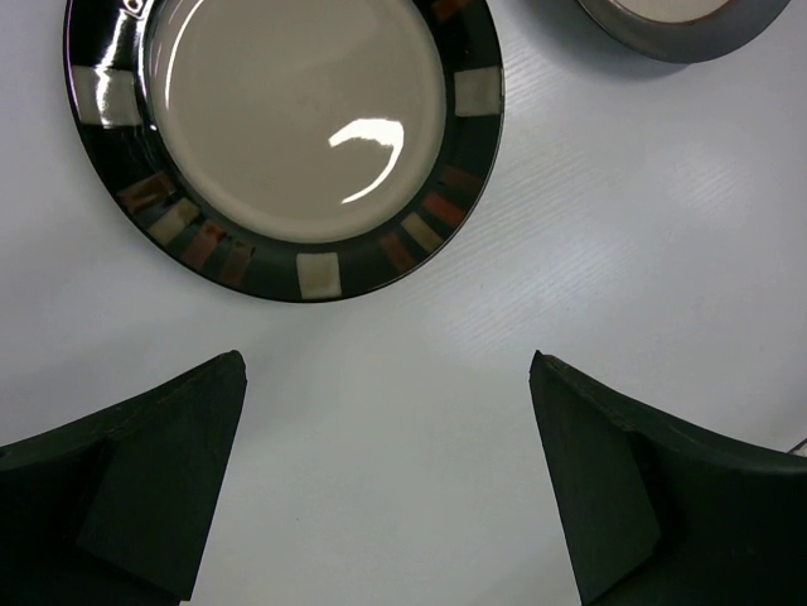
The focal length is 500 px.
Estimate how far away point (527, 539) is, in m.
0.389
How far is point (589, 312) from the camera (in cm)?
36.2
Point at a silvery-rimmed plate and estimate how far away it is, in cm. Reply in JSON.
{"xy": [300, 148], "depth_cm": 27.7}
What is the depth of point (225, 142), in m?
0.265
